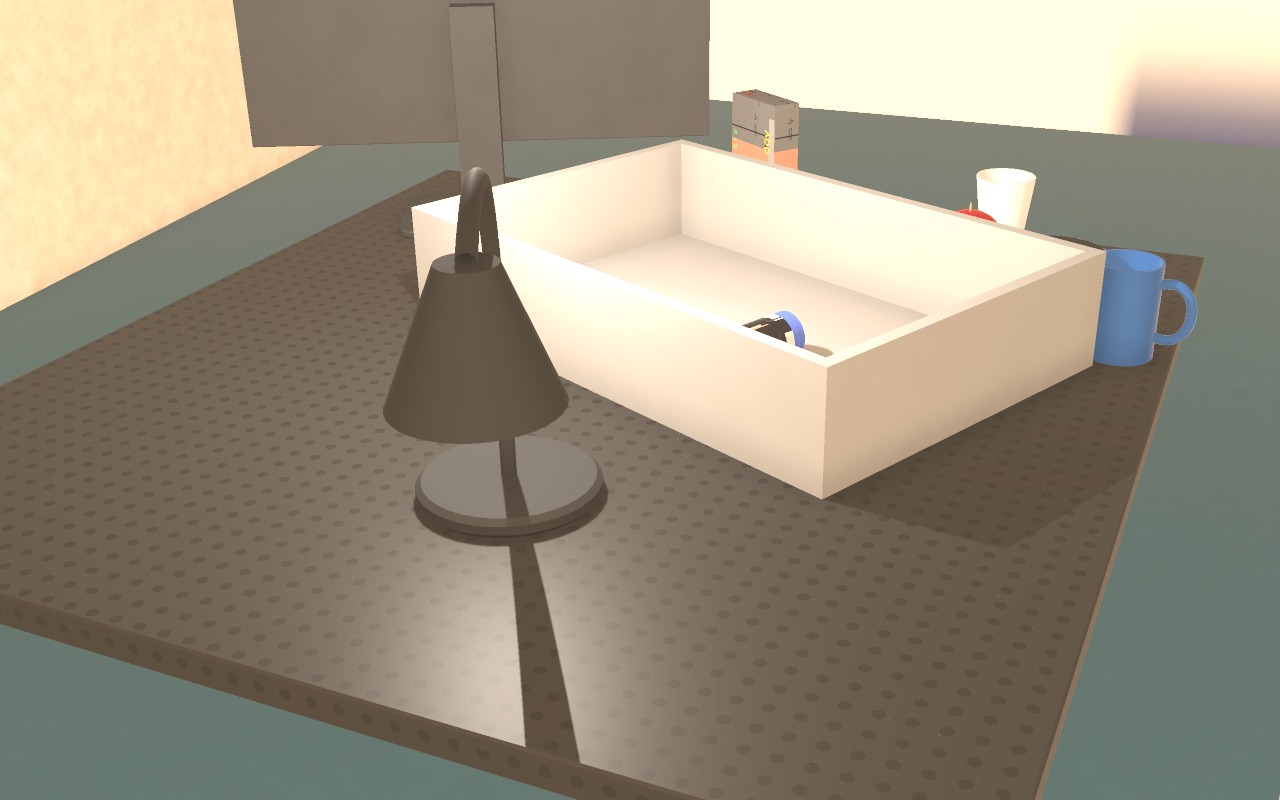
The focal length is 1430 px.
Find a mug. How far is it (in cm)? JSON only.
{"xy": [1135, 308], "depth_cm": 139.3}
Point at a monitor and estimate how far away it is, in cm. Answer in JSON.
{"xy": [472, 73], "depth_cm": 179.2}
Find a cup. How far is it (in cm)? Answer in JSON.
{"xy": [1005, 194], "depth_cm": 171.0}
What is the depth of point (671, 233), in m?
1.80
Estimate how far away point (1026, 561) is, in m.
1.09
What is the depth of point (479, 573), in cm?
109.1
